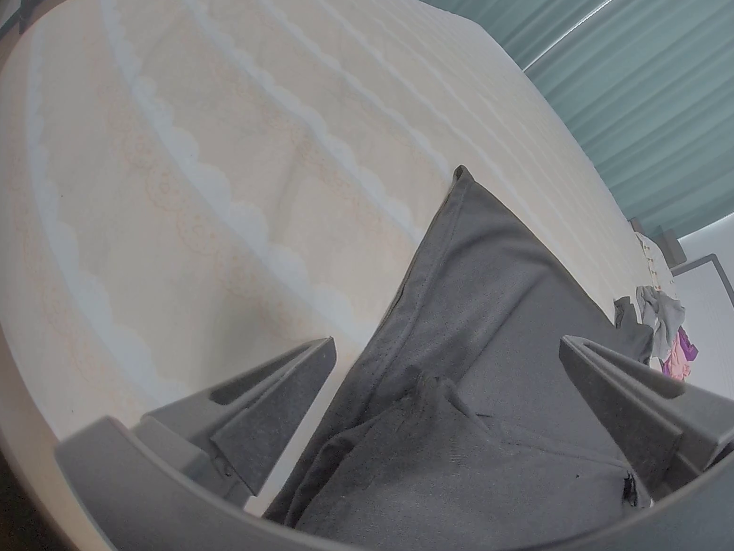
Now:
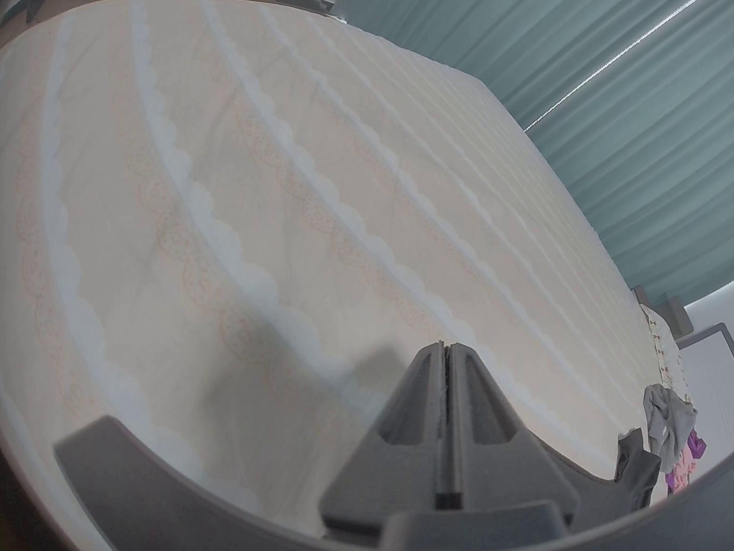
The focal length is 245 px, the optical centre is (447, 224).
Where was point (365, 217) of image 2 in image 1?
[435, 101]
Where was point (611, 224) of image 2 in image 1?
[607, 158]
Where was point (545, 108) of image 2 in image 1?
[541, 48]
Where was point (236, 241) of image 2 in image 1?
[380, 98]
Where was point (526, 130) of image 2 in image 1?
[524, 69]
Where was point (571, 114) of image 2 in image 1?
[567, 53]
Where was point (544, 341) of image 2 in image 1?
[547, 200]
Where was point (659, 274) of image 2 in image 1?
[653, 207]
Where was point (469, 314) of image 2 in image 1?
[498, 163]
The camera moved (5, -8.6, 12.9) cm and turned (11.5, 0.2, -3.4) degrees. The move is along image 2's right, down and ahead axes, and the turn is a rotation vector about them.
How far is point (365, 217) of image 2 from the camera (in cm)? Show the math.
Same point in image 1: (435, 101)
Lens distortion: too large to triangulate
Depth by eye ~ 17.3 cm
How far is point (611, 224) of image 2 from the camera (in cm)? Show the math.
Same point in image 1: (607, 158)
Lens distortion: too large to triangulate
Depth by eye ~ 135.7 cm
